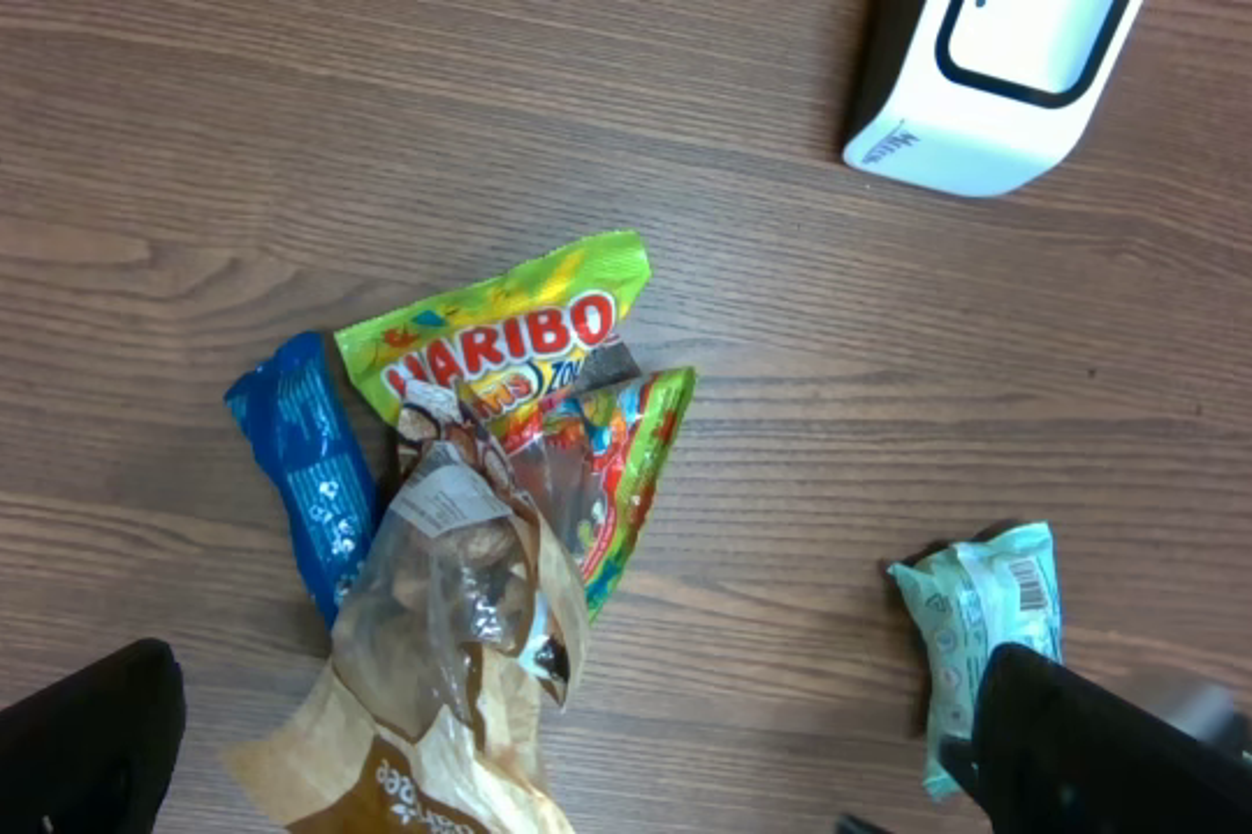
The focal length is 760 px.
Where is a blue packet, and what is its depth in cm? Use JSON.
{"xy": [284, 406], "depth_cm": 30.2}
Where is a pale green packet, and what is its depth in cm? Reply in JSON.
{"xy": [979, 591], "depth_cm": 35.9}
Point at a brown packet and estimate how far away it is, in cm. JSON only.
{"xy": [404, 754], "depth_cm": 27.1}
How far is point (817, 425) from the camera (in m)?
0.381
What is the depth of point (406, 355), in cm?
30.6
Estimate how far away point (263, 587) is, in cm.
35.4
